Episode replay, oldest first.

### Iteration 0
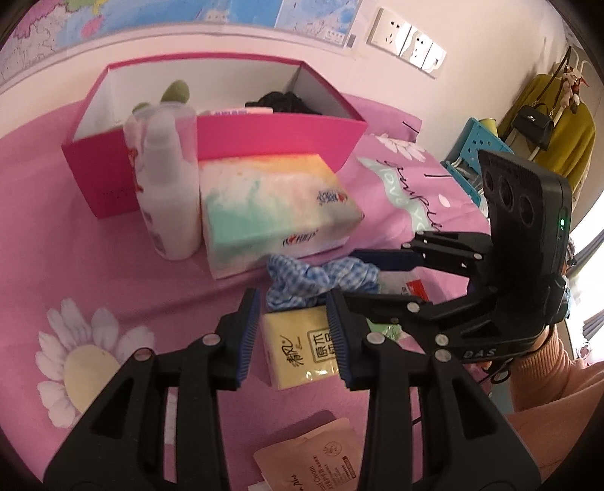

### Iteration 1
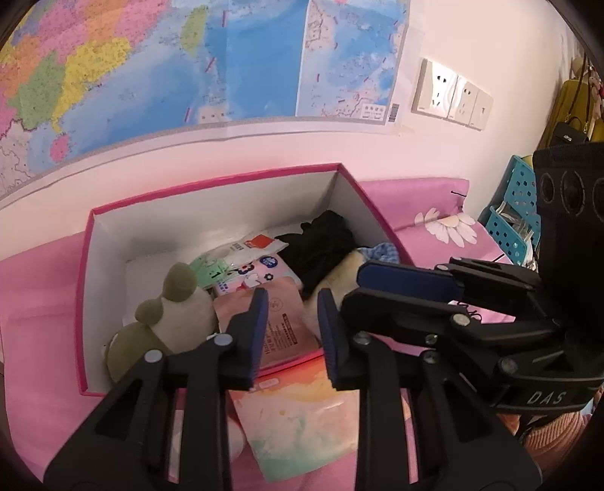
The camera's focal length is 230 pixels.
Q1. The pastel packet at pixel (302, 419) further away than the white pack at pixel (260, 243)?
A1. nope

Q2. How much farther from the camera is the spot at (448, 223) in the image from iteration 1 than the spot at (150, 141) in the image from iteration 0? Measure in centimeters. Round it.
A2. 29 cm

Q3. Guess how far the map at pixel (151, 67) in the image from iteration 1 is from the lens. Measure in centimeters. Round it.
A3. 14 cm

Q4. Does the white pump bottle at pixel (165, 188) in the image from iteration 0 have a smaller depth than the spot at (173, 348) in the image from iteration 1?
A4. yep

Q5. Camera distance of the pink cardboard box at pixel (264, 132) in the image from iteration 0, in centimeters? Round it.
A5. 18 cm

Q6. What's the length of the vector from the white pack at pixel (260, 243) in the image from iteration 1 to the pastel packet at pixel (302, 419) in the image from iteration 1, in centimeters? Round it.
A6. 18 cm

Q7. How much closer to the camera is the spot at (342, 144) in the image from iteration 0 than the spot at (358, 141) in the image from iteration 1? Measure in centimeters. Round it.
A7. 5 cm

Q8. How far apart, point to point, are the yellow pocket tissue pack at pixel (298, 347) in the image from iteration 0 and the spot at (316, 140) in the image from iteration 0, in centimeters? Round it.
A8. 18 cm

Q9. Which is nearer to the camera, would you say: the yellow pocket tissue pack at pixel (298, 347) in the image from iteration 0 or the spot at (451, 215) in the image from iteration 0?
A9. the yellow pocket tissue pack at pixel (298, 347) in the image from iteration 0

